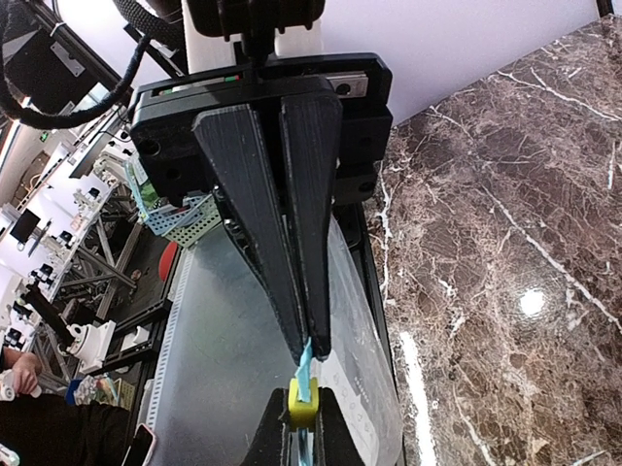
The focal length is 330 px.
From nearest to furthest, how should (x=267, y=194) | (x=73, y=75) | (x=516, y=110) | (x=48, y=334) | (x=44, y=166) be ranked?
(x=267, y=194), (x=516, y=110), (x=73, y=75), (x=48, y=334), (x=44, y=166)

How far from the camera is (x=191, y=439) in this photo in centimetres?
43.7

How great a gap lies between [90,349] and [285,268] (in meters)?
0.945

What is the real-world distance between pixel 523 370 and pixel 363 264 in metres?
0.257

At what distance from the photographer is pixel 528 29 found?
0.478 meters

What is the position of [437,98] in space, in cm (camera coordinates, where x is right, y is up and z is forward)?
(27.0, 26.9, 58.9)

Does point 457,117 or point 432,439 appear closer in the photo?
point 432,439

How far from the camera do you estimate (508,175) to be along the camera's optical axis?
1.255 feet

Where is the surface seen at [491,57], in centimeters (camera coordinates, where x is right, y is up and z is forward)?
(37.0, 34.4, 51.7)

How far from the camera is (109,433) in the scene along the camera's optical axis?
679 millimetres

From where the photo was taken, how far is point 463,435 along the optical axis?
0.243 m

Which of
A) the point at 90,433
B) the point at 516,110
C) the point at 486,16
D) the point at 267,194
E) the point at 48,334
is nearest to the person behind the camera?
the point at 267,194

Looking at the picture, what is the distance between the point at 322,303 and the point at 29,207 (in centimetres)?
391.6

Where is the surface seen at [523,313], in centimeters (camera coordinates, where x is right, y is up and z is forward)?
(22.1, -7.9, 27.6)

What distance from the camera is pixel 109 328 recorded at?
0.827 m

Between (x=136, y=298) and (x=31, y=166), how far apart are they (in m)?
2.753

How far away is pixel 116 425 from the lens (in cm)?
69.7

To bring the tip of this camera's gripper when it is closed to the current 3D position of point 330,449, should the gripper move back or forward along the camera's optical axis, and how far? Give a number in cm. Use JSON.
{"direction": "back", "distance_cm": 3.2}

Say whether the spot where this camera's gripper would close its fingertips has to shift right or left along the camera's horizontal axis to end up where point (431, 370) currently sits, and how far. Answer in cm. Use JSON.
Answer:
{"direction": "right", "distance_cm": 13.2}

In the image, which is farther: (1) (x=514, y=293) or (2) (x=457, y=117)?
(2) (x=457, y=117)

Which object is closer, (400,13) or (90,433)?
(400,13)

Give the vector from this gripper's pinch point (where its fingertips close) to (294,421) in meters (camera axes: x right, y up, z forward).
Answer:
(-0.002, 0.001, -0.013)

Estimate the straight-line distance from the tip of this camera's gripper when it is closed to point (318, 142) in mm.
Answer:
79

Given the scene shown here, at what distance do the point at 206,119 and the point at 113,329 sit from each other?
953 millimetres

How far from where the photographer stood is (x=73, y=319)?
2083mm

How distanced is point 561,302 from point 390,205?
29.2cm

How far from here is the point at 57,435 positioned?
61.0cm
